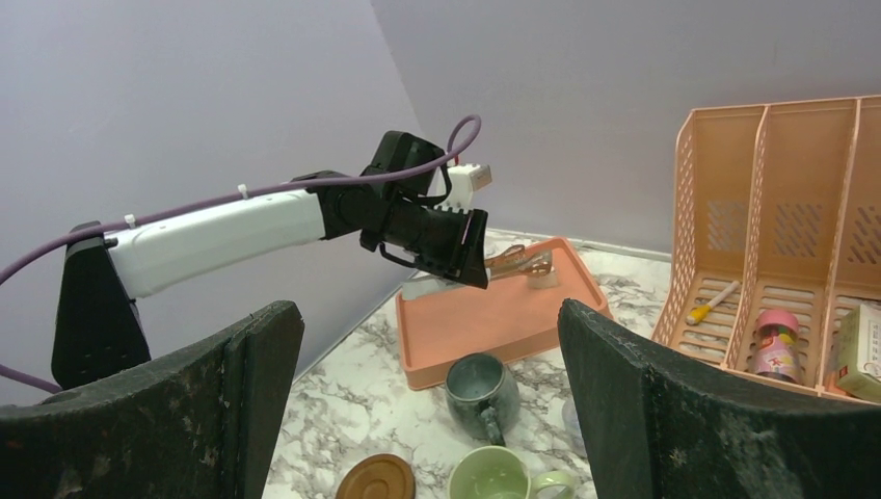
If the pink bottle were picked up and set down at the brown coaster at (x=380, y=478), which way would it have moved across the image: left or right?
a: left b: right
a: left
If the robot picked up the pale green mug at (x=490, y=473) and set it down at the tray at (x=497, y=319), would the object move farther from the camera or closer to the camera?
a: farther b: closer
a: farther
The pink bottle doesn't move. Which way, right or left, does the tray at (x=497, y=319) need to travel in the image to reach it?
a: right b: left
a: right
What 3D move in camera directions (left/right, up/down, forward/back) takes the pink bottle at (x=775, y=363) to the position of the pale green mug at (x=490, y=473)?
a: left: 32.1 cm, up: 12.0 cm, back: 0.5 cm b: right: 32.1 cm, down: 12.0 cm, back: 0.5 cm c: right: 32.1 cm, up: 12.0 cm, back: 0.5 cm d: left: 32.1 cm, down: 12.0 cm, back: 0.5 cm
d: left: 32.1 cm, down: 12.0 cm, back: 0.5 cm
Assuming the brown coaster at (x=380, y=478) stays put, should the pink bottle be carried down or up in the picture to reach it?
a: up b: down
b: down
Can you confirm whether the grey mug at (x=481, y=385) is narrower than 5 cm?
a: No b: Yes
a: No
